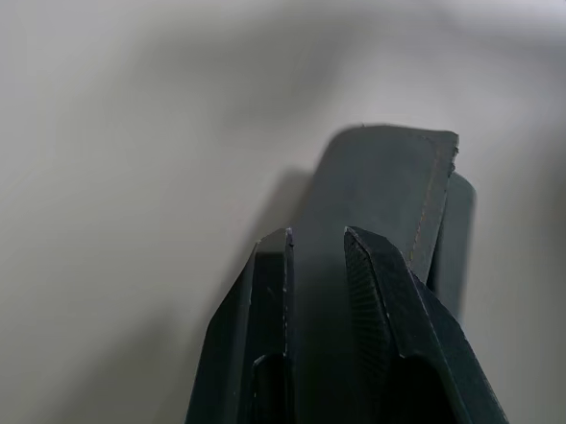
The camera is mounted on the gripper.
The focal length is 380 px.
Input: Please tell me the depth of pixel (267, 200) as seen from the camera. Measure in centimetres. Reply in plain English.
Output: It's roughly 15.7cm from the lens.
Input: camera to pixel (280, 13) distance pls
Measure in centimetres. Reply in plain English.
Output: 23.6cm, roughly.
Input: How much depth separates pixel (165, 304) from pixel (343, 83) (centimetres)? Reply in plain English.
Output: 8.0cm more distance.
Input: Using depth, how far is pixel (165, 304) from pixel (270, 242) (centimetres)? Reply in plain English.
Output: 6.2cm
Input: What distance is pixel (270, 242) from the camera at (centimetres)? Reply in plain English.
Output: Around 8.3cm.
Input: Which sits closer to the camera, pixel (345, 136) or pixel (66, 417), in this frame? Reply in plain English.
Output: It looks like pixel (66, 417) is nearer.
